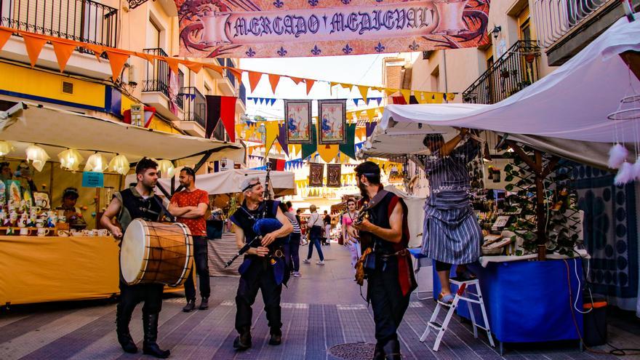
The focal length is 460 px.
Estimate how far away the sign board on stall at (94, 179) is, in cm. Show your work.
Edges: (81, 179), (104, 179)
Actual size ≈ 38.4 cm
Apparent size = 104 - 81 = 23 px
Depth = focal length · actual size / apparent size = 460 · 38.4 / 23 = 768.0 cm
